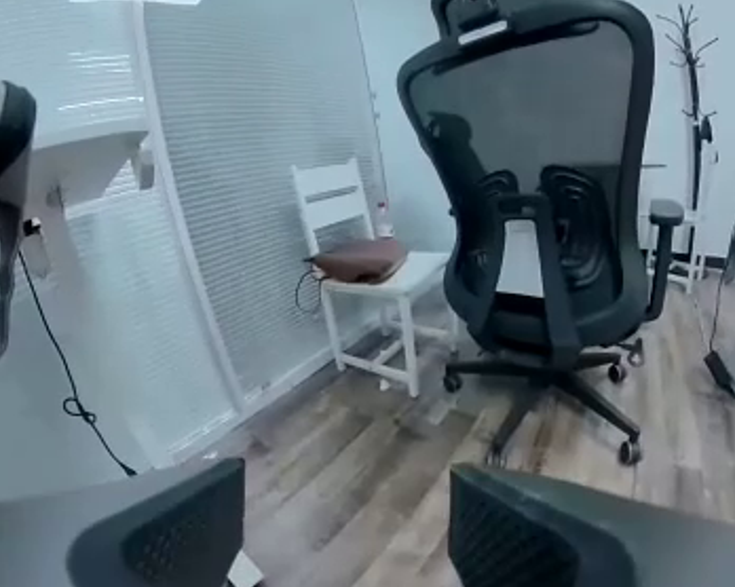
From this vantage point, how far off is the black office chair at (537, 178)?
1: 11.3 inches
2: 23.8 inches
2
Looking at this photo, what's the depth of the spot at pixel (503, 237)?
1: 49.1 inches
2: 24.9 inches
2
Tell me how far into the scene the spot at pixel (315, 471) sits, measured from the camera.
1: 46.9 inches
2: 33.4 inches
2
